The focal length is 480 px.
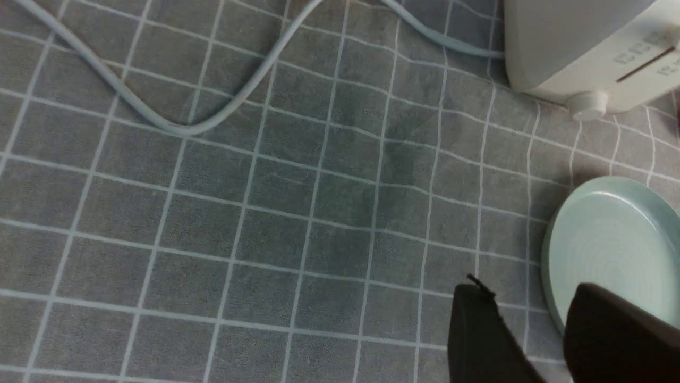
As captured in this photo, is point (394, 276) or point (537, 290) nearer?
point (394, 276)

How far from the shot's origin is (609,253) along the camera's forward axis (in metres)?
0.437

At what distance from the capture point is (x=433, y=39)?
42.2 centimetres

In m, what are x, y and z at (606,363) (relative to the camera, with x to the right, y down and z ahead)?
(0.053, 0.033, 0.097)

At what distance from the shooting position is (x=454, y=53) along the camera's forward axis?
42.5 cm

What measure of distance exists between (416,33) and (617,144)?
0.227 m

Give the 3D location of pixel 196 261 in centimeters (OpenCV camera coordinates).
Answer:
(-9.5, 4.1, 31.2)

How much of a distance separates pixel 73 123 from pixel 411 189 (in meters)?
0.239

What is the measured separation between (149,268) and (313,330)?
0.114m

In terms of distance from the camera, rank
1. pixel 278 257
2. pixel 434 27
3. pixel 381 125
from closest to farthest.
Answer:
pixel 278 257 → pixel 381 125 → pixel 434 27

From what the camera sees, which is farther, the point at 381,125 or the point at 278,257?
the point at 381,125

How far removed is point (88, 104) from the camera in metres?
0.311

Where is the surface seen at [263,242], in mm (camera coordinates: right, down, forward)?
(-55, 31, 330)

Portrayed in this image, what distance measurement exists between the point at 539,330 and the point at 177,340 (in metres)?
0.280

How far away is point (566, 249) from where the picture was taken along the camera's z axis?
42.0cm

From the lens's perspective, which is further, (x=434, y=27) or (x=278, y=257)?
(x=434, y=27)

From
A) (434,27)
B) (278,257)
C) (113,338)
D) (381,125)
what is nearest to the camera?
(113,338)

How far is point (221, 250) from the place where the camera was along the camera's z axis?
319mm

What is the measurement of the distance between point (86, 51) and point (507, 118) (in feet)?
1.096

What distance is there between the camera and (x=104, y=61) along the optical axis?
12.64 inches

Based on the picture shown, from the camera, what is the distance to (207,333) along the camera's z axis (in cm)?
30.4

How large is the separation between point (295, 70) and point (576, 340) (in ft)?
0.999

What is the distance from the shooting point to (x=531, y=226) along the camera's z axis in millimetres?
414
